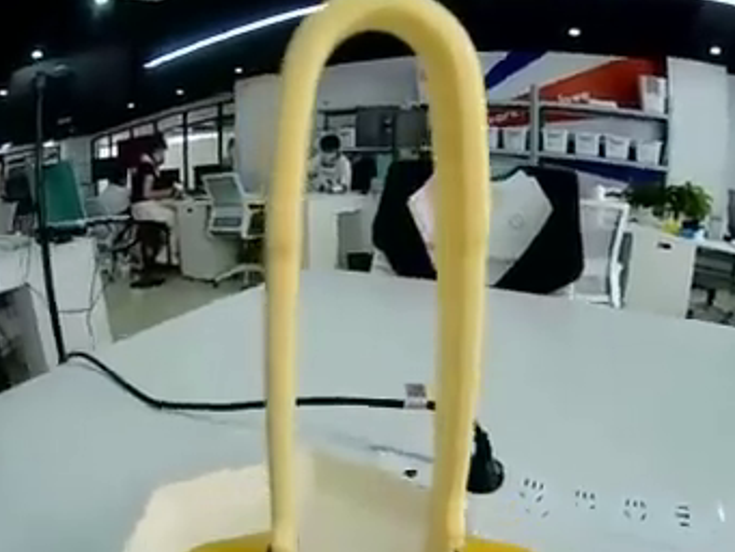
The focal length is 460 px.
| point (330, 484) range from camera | 286 millimetres. |
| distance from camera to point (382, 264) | 1026 millimetres. |
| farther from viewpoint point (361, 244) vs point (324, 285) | Point (361, 244). |
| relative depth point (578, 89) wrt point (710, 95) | 861 millimetres. |
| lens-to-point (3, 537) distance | 206 millimetres. |
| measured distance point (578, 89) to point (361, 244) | 2870 millimetres. |
